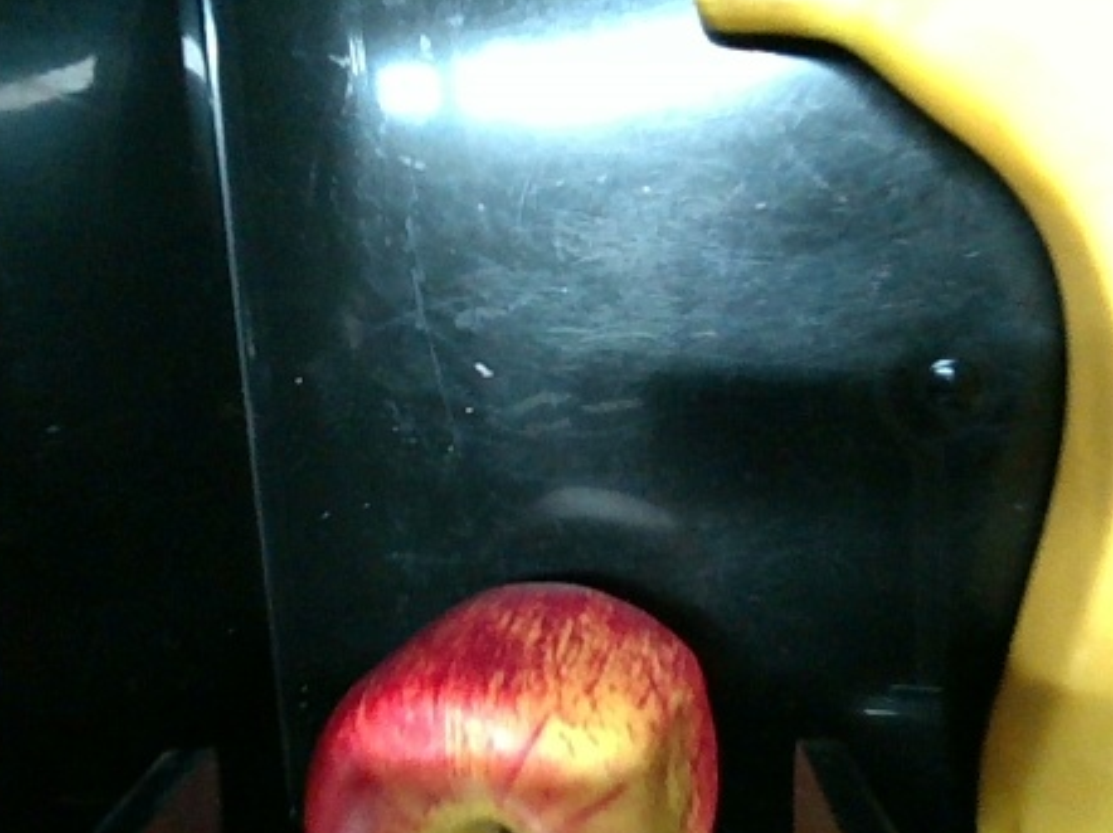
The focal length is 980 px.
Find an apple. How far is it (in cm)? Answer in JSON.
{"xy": [512, 791], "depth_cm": 14.9}
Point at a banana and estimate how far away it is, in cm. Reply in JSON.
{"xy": [1046, 33], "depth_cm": 14.9}
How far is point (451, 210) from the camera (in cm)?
20.1
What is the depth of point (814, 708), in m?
0.206
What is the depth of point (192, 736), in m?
0.194
